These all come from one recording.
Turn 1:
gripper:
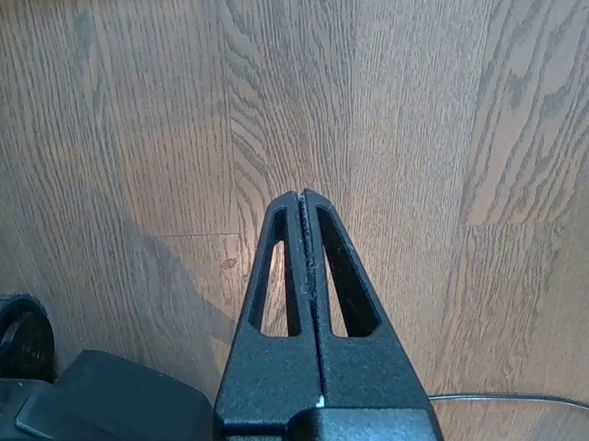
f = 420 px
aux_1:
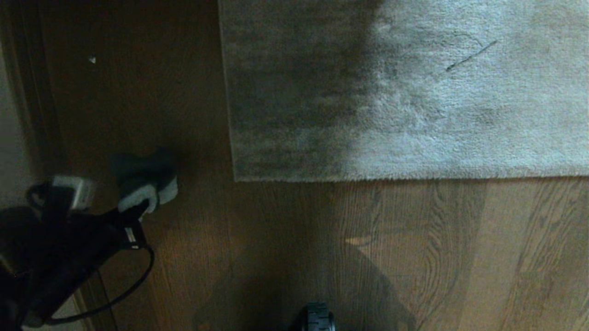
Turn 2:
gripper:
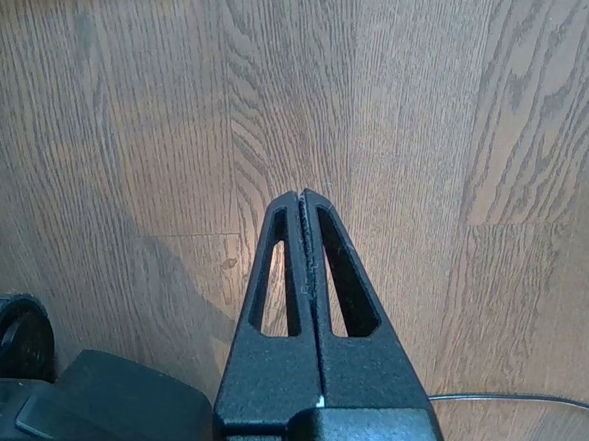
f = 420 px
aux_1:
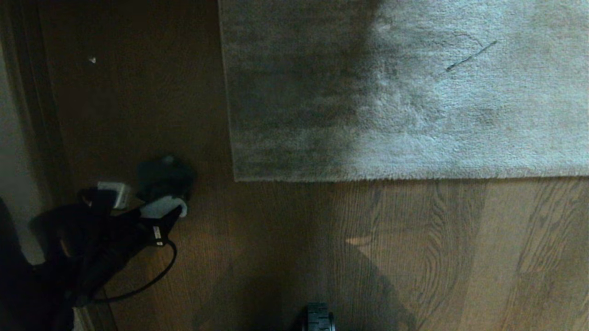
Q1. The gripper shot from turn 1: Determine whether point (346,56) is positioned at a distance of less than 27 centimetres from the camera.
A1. no

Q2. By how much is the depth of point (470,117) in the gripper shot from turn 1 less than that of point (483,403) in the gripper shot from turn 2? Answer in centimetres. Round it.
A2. 16 centimetres

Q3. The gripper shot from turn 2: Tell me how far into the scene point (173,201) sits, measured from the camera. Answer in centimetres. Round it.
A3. 46 centimetres

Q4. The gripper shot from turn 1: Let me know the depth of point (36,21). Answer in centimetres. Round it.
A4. 38 centimetres

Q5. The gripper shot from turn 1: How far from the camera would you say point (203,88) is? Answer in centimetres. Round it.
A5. 41 centimetres

